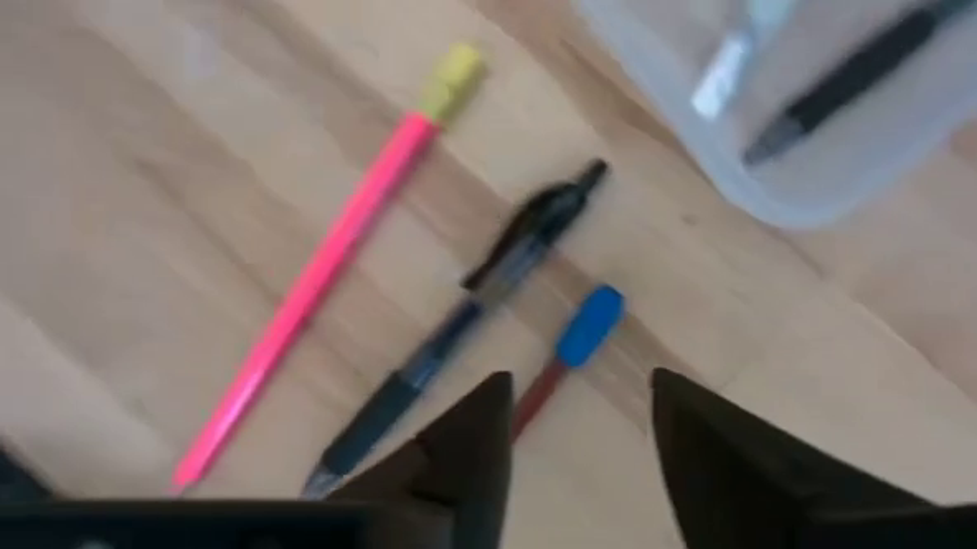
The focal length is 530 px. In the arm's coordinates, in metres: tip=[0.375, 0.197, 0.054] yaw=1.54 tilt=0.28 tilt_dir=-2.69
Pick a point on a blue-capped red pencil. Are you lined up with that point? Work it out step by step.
Blue-capped red pencil: pixel (570, 337)
Spot straight below the gripper: (588, 343)
Error right in the image ≈ -0.005 m
Error up in the image ≈ 0.002 m
Image right, in the arm's axes = (cos(yaw), sin(yaw)) = (cos(1.54), sin(1.54)) = (0.031, 1.000)
Image up, in the arm's axes = (-sin(yaw), cos(yaw)) = (-1.000, 0.031)
Move = error right · image right + error up · image up = -0.005 · (0.031, 1.000) + 0.002 · (-1.000, 0.031) = (-0.002, -0.005) m
Target = tip + move = (0.375, 0.197) + (-0.002, -0.005) = (0.373, 0.192) m
Length of the move = √((-0.002)² + (-0.005)²) = 0.005 m
Lined up (within 0.02 m)? 0.005 < 0.02, so yes
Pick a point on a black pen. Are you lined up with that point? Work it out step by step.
Black pen: pixel (454, 322)
Spot straight below the gripper: (588, 343)
Error right in the image ≈ -0.041 m
Error up in the image ≈ 0.005 m
Image right, in the arm's axes = (cos(yaw), sin(yaw)) = (cos(1.54), sin(1.54)) = (0.031, 1.000)
Image up, in the arm's axes = (-sin(yaw), cos(yaw)) = (-1.000, 0.031)
Move = error right · image right + error up · image up = -0.041 · (0.031, 1.000) + 0.005 · (-1.000, 0.031) = (-0.006, -0.041) m
Target = tip + move = (0.375, 0.197) + (-0.006, -0.041) = (0.369, 0.156) m
Length of the move = √((-0.006)² + (-0.041)²) = 0.041 m
Lined up (within 0.02 m)? 0.041 ≥ 0.02, so no
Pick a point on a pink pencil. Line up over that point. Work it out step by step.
Pink pencil: pixel (322, 266)
Spot straight below the gripper: (588, 343)
Error right in the image ≈ -0.084 m
Error up in the image ≈ 0.022 m
Image right, in the arm's axes = (cos(yaw), sin(yaw)) = (cos(1.54), sin(1.54)) = (0.031, 1.000)
Image up, in the arm's axes = (-sin(yaw), cos(yaw)) = (-1.000, 0.031)
Move = error right · image right + error up · image up = -0.084 · (0.031, 1.000) + 0.022 · (-1.000, 0.031) = (-0.025, -0.083) m
Target = tip + move = (0.375, 0.197) + (-0.025, -0.083) = (0.350, 0.114) m
Length of the move = √((-0.025)² + (-0.083)²) = 0.087 m
Lined up before the move (within 0.02 m)? 0.087 ≥ 0.02, so no
